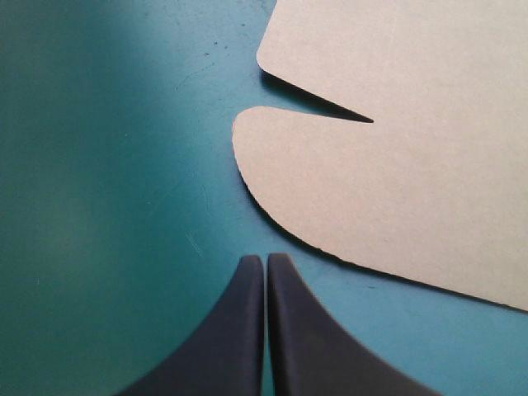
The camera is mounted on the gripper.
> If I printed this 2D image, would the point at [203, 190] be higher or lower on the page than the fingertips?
Higher
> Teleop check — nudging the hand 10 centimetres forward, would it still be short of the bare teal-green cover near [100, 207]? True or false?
True
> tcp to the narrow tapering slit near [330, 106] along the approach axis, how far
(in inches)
7.8 inches
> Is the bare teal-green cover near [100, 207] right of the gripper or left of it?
Left
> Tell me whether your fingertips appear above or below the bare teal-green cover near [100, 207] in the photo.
Below
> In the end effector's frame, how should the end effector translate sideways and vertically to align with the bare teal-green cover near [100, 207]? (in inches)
Left: 4.3 inches, down: 1.8 inches
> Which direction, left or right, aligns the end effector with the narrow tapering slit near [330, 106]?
Right
